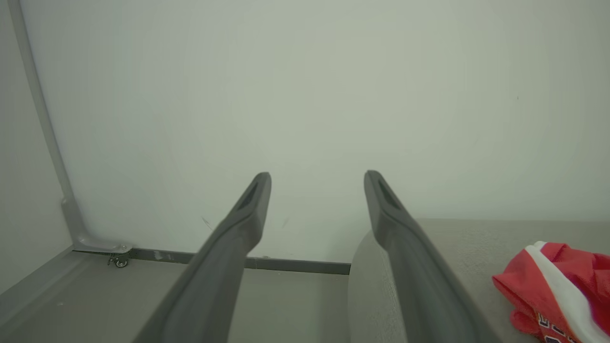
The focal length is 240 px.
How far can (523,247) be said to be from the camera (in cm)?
39.4

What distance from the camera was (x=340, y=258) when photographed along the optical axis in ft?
2.686

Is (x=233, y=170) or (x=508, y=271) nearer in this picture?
(x=508, y=271)

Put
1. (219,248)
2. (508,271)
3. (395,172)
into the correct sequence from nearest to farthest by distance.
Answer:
(219,248)
(508,271)
(395,172)

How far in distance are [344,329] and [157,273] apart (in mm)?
656

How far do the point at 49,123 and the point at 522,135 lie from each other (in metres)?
1.391

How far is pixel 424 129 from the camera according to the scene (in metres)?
0.617

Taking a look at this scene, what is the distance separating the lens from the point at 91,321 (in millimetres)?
640

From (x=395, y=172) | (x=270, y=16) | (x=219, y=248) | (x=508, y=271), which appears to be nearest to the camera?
(x=219, y=248)

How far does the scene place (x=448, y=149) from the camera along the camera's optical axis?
24.77 inches

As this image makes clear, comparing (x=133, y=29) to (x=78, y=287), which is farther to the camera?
(x=78, y=287)

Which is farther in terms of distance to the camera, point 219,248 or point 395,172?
point 395,172

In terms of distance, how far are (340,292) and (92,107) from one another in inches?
37.91

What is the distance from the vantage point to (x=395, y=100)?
23.56 inches

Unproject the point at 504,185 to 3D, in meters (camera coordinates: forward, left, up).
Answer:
(0.647, -0.566, -0.039)

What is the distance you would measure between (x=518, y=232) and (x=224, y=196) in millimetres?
745

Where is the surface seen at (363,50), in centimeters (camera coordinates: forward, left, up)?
(56.5, -14.4, 29.1)

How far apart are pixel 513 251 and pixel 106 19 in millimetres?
1052

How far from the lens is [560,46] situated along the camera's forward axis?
508 mm

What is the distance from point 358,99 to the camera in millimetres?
609

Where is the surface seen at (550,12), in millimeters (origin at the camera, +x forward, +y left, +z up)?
(487, -552, 356)

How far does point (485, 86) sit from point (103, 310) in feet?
3.989

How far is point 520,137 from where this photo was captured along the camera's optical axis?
59.5 cm
